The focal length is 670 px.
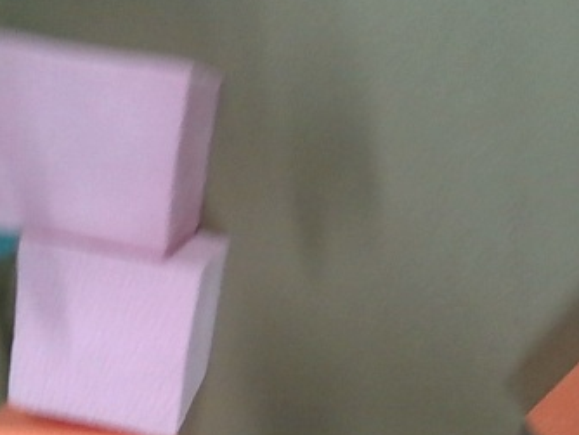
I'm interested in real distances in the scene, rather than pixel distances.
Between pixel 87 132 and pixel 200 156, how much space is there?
0.05 m

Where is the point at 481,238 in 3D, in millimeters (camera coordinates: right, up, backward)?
(75, -9, -267)

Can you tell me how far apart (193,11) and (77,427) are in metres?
0.16

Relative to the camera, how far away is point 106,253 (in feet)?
0.70

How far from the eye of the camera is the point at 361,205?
268 mm

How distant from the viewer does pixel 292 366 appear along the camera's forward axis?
0.28 m

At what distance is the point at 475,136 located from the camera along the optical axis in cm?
26.2

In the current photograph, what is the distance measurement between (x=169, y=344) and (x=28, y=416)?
6.4cm

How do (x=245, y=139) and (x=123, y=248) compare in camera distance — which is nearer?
(x=123, y=248)

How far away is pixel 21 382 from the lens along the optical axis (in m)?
0.22

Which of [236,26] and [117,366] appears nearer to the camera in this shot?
[117,366]

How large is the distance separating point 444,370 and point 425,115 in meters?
0.10

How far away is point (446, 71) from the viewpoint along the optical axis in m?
0.26

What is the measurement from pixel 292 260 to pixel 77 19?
124mm

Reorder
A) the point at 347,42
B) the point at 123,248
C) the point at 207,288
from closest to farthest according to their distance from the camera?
the point at 123,248 < the point at 207,288 < the point at 347,42

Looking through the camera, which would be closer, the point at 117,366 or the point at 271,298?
the point at 117,366

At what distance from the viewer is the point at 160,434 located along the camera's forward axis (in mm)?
222

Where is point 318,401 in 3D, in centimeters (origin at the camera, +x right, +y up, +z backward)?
(1.2, -7.8, -28.0)

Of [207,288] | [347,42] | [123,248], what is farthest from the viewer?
[347,42]

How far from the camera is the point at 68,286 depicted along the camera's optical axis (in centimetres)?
21.6

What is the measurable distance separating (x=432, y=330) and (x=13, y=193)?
0.547 ft

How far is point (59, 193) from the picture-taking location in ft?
0.71

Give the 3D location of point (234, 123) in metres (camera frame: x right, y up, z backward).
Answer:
(-0.021, 0.036, -0.267)
